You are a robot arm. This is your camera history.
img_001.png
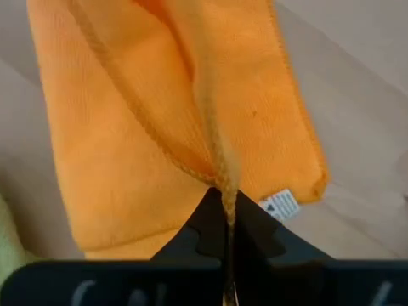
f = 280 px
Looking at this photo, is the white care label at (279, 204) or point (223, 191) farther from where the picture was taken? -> the white care label at (279, 204)
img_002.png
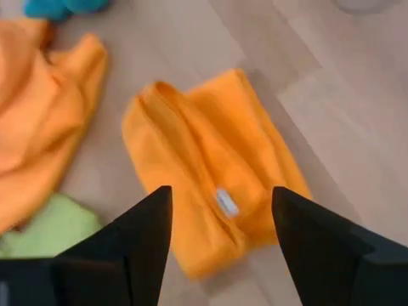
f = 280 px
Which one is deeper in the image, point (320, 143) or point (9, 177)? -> point (9, 177)
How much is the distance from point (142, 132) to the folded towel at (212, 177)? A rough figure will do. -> about 73 mm
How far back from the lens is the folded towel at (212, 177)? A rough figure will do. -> about 227 mm
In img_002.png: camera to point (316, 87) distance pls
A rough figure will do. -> about 238 mm
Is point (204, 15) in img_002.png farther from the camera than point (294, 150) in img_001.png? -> yes
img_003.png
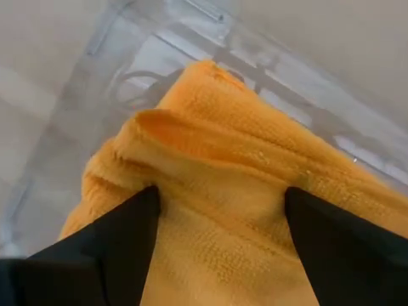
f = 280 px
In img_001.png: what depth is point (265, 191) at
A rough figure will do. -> about 176 mm
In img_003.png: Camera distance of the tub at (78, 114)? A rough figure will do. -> about 119 mm
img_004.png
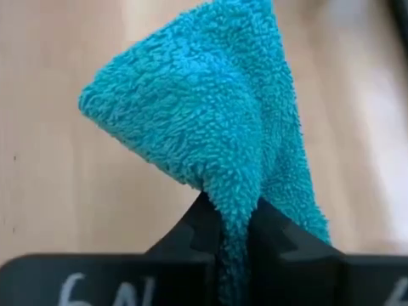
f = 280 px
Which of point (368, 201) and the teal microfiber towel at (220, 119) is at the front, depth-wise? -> the teal microfiber towel at (220, 119)
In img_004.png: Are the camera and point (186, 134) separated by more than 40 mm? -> yes
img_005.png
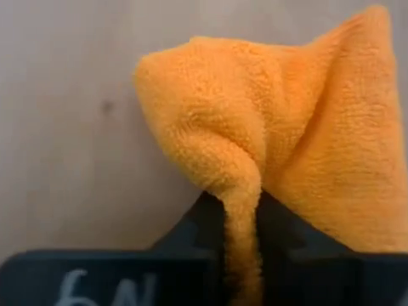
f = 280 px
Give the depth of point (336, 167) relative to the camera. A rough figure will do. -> about 96 mm
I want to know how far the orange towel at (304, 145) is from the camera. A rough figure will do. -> about 102 mm
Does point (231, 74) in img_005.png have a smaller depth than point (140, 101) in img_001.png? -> yes
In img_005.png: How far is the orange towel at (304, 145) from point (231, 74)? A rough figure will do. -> about 38 mm
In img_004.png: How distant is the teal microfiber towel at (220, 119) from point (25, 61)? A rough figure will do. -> about 182 mm
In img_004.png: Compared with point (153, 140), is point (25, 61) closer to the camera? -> no
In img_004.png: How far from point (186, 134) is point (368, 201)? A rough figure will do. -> about 251 mm
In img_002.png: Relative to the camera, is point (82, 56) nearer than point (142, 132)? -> no
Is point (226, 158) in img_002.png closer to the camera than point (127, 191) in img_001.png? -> no
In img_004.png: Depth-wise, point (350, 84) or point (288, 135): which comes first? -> point (288, 135)
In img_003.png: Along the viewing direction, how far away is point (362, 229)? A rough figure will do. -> about 72 mm
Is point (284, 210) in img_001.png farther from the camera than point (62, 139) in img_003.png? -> yes
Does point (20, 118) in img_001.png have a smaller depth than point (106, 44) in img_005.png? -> no
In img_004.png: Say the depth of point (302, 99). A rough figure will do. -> about 276 mm
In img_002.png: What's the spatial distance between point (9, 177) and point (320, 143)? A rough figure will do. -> about 327 mm
